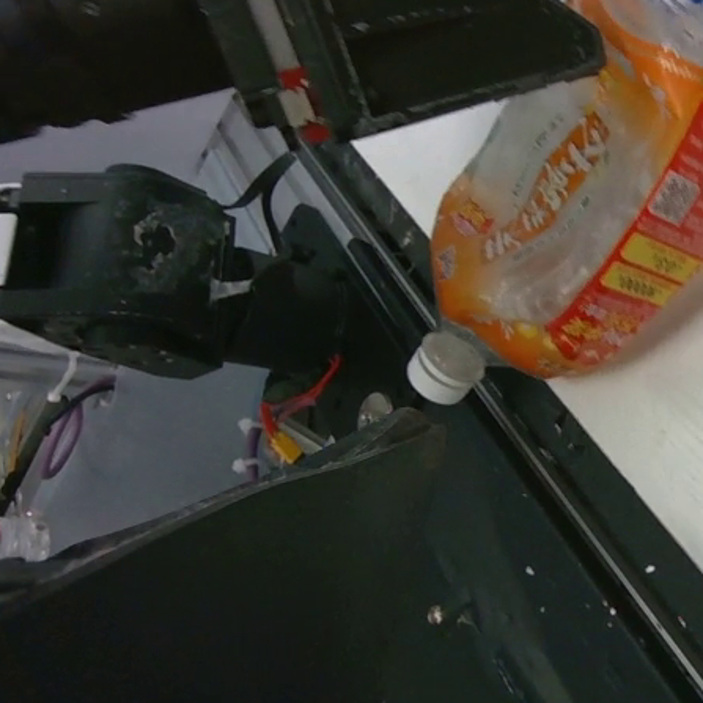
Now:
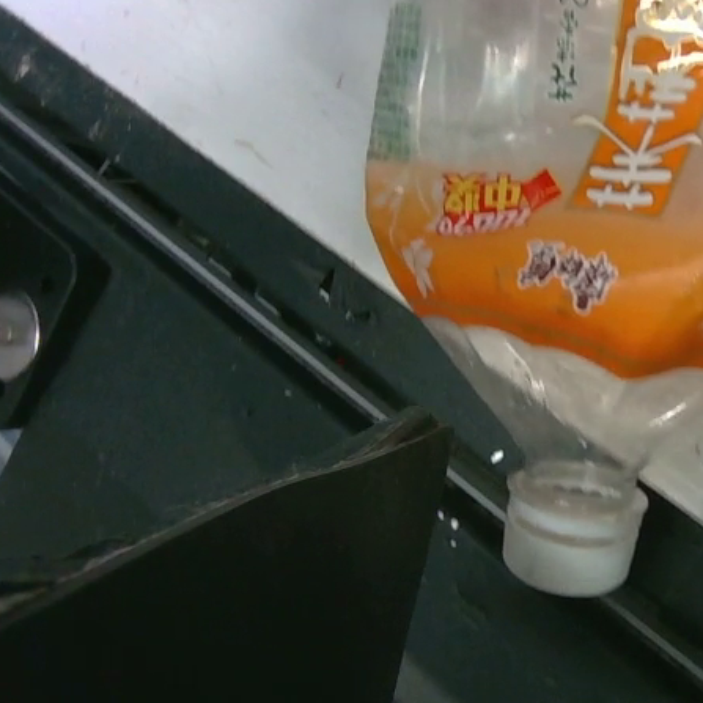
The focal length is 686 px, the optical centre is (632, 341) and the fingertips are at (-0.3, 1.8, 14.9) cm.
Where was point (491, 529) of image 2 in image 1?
[636, 620]
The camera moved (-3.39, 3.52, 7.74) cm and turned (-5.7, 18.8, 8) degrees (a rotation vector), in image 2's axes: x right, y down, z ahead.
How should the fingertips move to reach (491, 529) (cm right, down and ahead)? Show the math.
In image 1: (636, 620)
Lens distortion: small
Without the rotation = (636, 620) rotated by (5.7, -18.8, -8) degrees = (443, 566)
Parallax in x = 443 - 491 = -48 px
Pixels from centre = 443 - 632 = -189 px
Depth = (focal length * move right - pixels from centre * move ahead) / parallax = (686 * (-3.39) - (-189) * 7.74) / (-48) = (-2325.54 - (-1462.86)) / (-48) = -862.68 / (-48) = 18.0 cm
Right of the camera = (x - centre x) * depth / focal length = (491 - 632) * 18.0 / 686 = -3.7 cm
Down from the camera = (y - centre y) * depth / focal length = (529 - 341) * 18.0 / 686 = 4.9 cm
From the fingertips = (right, down, depth) - fingertips = (-3.7, 4.9, 18.0) - (-0.3, 1.8, 14.9) = (-3.4, 3.1, 3.1) cm
Would closing now pinch that exact spot? no
